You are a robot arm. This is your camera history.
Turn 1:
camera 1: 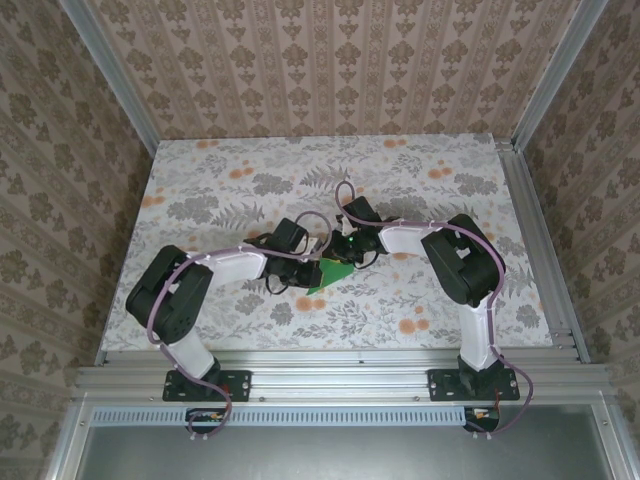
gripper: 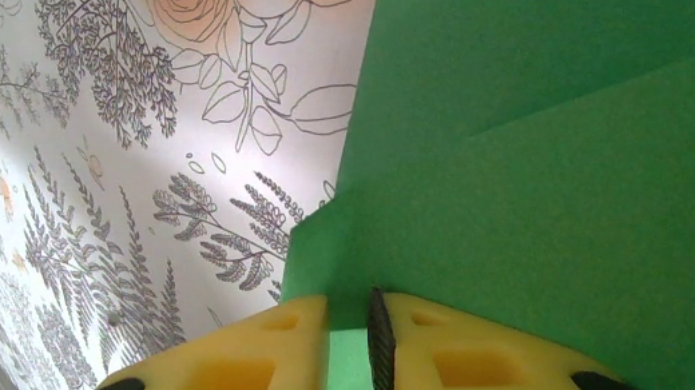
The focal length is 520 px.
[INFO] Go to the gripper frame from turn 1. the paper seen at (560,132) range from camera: 64 millimetres
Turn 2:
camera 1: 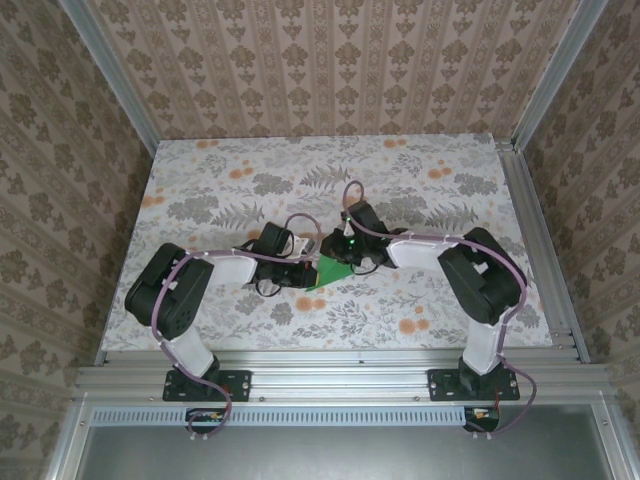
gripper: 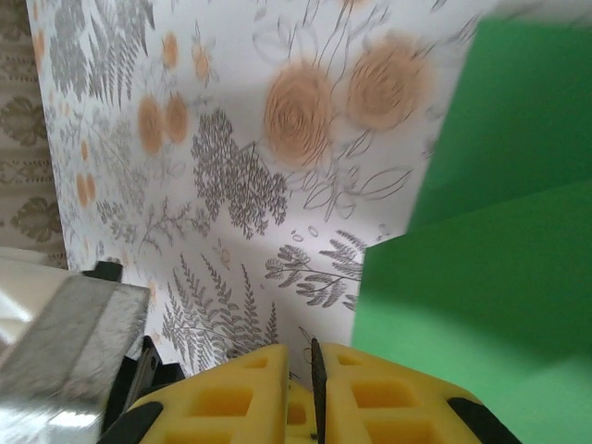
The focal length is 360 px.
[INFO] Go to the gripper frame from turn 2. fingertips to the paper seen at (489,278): 56 millimetres
